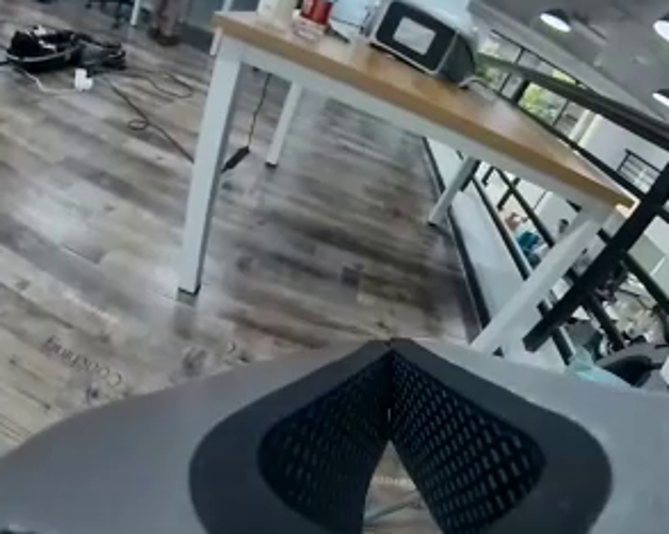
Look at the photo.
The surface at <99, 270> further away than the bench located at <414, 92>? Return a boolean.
true
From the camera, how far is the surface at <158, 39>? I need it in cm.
256.4 centimeters
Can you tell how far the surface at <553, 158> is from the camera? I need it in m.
0.622 meters
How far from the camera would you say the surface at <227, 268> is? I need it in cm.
117.1 centimeters
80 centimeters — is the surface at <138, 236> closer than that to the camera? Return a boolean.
false
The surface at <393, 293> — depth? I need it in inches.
53.9 inches
